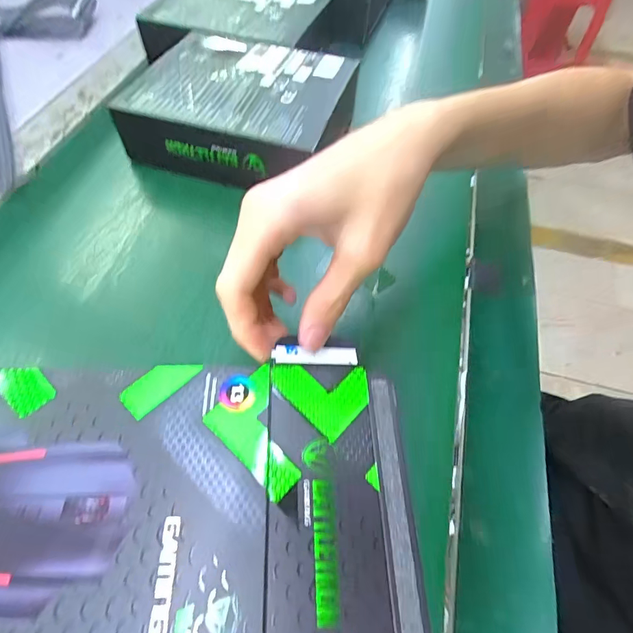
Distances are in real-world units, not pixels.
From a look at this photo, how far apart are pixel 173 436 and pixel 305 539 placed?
76 millimetres

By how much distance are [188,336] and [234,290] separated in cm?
11.4

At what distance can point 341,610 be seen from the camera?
6.23 inches

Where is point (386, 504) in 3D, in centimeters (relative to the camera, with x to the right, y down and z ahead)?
(3.3, 8.8, 18.2)

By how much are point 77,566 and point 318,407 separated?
0.119m

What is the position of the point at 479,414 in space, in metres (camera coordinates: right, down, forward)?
(0.105, 0.063, 0.253)

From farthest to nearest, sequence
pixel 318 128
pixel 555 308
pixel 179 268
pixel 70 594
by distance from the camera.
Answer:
pixel 555 308 → pixel 318 128 → pixel 179 268 → pixel 70 594

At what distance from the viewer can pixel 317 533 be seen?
17.2cm

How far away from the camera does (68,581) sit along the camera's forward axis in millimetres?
152

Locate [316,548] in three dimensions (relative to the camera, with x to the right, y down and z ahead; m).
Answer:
(0.000, 0.100, 0.169)

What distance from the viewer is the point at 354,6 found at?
48.3cm

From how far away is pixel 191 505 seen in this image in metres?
0.170

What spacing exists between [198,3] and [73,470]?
1.633 feet

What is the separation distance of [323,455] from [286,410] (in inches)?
1.13

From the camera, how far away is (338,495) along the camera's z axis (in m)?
0.181

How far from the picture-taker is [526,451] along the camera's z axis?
0.240m

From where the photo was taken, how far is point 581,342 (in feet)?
3.895

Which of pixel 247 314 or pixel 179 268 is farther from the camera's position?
pixel 179 268

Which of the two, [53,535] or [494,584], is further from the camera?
[494,584]

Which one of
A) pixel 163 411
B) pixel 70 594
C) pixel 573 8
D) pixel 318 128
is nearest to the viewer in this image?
pixel 70 594

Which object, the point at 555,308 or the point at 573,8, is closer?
the point at 555,308

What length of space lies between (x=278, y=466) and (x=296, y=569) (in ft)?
0.138

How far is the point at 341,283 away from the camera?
19.3 centimetres
